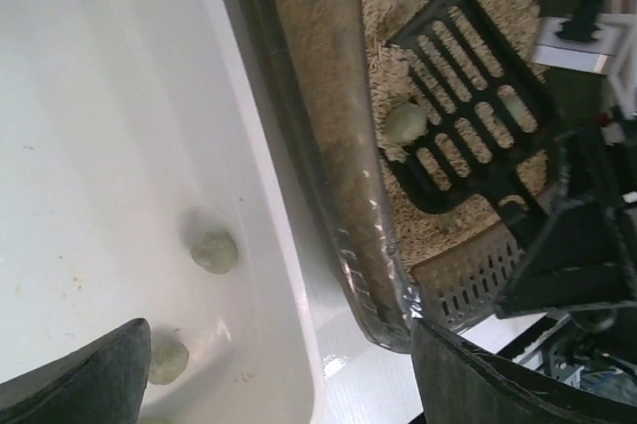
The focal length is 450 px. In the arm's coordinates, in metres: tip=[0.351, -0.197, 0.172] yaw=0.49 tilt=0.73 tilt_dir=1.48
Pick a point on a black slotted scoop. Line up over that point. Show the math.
Black slotted scoop: pixel (492, 113)
Spot straight below the gripper: (174, 242)
Offset right in the picture ≈ 0.194 m
Offset up in the picture ≈ 0.078 m
Picture right, in the arm's axes = (cos(yaw), sin(yaw)) = (cos(0.49), sin(0.49)) = (0.882, 0.471)
Picture up, in the arm's axes = (-sin(yaw), cos(yaw)) = (-0.471, 0.882)
Move = offset right × picture right + offset up × picture up = 0.194 × (0.882, 0.471) + 0.078 × (-0.471, 0.882) = (0.134, 0.160) m
Target = tip + move = (0.351, -0.197) + (0.134, 0.160) = (0.485, -0.037) m
Length of the move = √(0.134² + 0.160²) = 0.209 m
Lined up before moving (within 0.02 m)? 0.209 ≥ 0.02, so no
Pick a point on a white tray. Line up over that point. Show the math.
White tray: pixel (90, 130)
Spot straight below the gripper: (174, 242)
Offset right in the picture ≈ -0.042 m
Offset up in the picture ≈ 0.069 m
Picture right, in the arm's axes = (cos(yaw), sin(yaw)) = (cos(0.49), sin(0.49)) = (0.882, 0.471)
Picture up, in the arm's axes = (-sin(yaw), cos(yaw)) = (-0.471, 0.882)
Move = offset right × picture right + offset up × picture up = -0.042 × (0.882, 0.471) + 0.069 × (-0.471, 0.882) = (-0.070, 0.041) m
Target = tip + move = (0.351, -0.197) + (-0.070, 0.041) = (0.281, -0.156) m
Length of the move = √((-0.070)² + 0.041²) = 0.081 m
Lined up before moving (within 0.02 m)? 0.081 ≥ 0.02, so no
